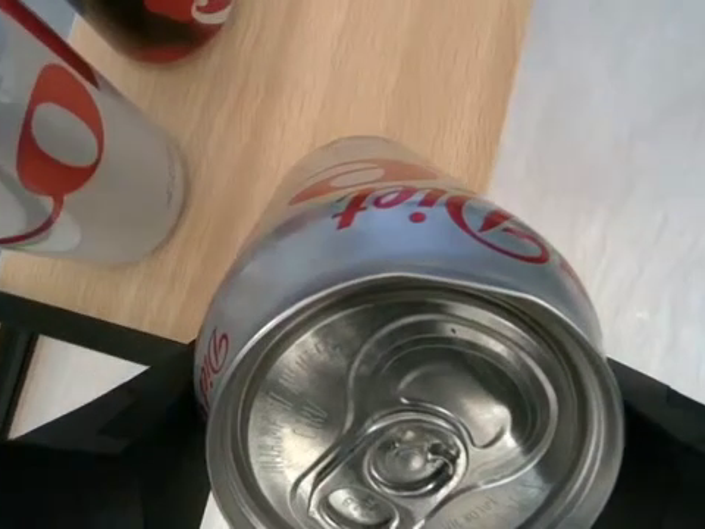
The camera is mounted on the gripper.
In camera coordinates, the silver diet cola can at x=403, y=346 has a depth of 0.072 m.
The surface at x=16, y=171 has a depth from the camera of 0.101 m.
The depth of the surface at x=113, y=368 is 0.328 m.
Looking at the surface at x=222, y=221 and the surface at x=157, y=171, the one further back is the surface at x=222, y=221.
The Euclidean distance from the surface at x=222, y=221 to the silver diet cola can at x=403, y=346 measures 0.136 m.
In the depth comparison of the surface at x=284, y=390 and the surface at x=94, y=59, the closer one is the surface at x=284, y=390.
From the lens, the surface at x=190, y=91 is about 0.195 m away.
